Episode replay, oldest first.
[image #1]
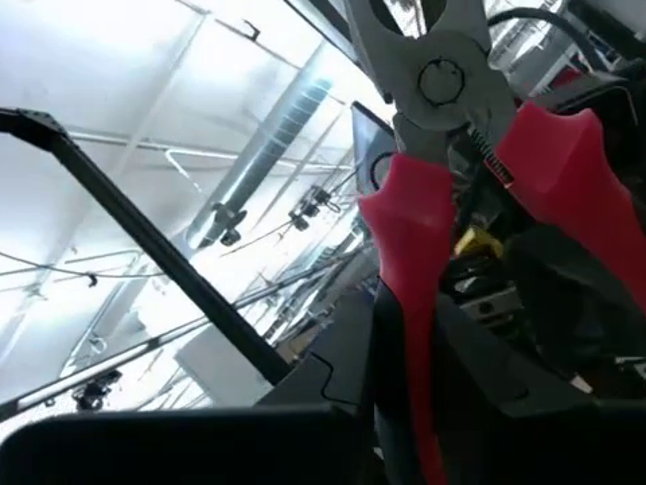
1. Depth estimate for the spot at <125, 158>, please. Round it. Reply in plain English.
Somewhere near 10 ft.
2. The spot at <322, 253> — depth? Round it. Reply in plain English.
Maybe 17 ft.
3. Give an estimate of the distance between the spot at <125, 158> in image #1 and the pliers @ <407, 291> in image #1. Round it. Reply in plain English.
The distance is about 11 ft.
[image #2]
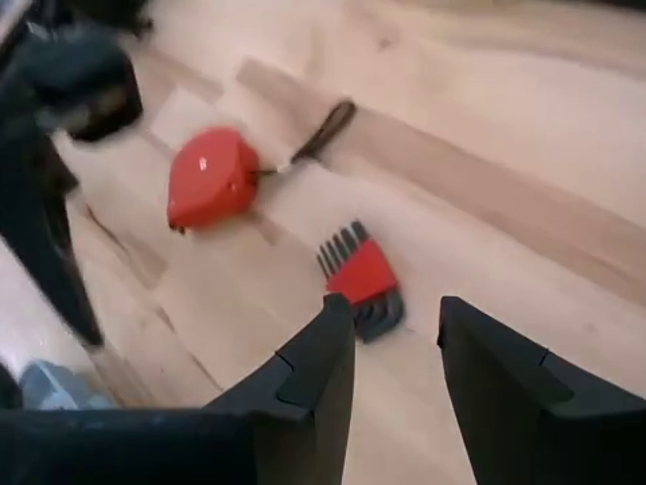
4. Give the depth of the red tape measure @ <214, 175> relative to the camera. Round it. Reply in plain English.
Maybe 1 ft.
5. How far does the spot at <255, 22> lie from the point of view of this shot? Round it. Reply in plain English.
Its depth is about 1 ft.
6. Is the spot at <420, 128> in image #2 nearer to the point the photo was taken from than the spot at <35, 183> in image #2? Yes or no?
No.
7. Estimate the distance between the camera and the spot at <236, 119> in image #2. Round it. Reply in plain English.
The camera is 1 ft from the spot at <236, 119> in image #2.
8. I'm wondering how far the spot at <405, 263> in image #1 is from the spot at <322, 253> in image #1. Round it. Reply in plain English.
Around 17 ft.
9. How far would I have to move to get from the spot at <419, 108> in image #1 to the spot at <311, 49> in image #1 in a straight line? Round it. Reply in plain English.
approx 13 ft
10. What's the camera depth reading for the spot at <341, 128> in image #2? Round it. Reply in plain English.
The camera is 1 ft from the spot at <341, 128> in image #2.
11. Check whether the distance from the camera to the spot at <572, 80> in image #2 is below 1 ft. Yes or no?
Yes.
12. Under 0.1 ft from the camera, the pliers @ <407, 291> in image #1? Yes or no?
No.
